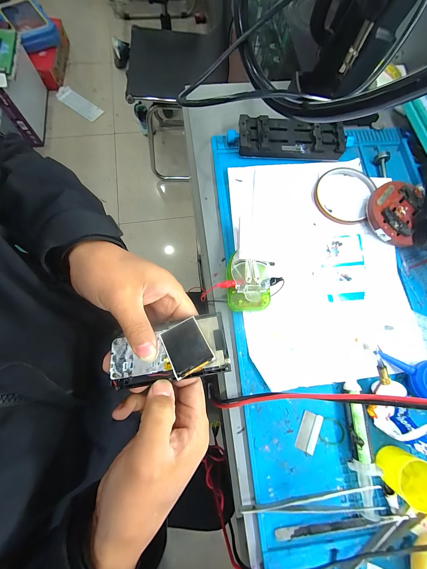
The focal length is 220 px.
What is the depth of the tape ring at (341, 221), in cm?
30.7
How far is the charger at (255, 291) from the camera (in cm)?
25.9
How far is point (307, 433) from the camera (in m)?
0.24
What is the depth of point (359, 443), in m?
0.22
